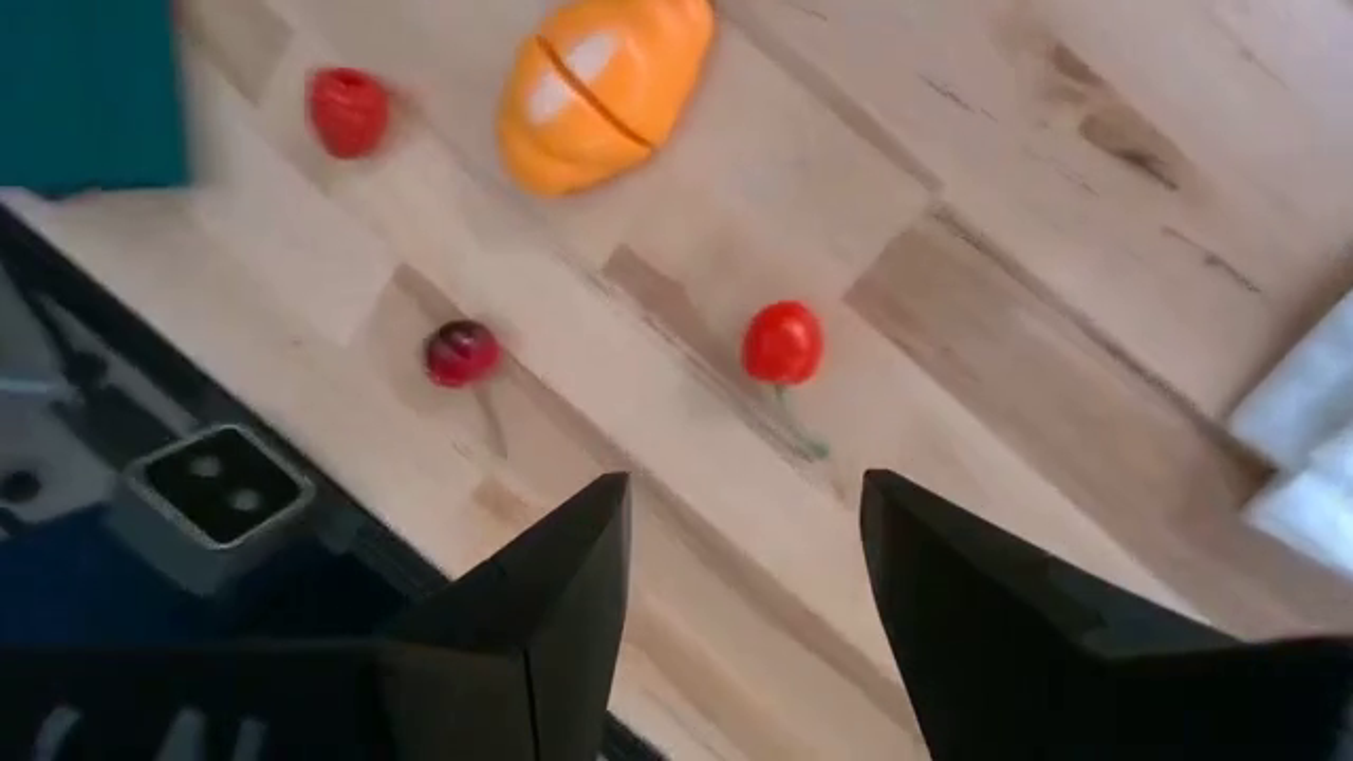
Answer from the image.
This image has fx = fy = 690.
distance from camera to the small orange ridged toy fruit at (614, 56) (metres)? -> 0.172
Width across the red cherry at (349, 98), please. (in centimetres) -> 2.3
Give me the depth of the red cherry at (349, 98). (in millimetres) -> 205
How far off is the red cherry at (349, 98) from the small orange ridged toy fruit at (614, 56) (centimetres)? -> 9.0
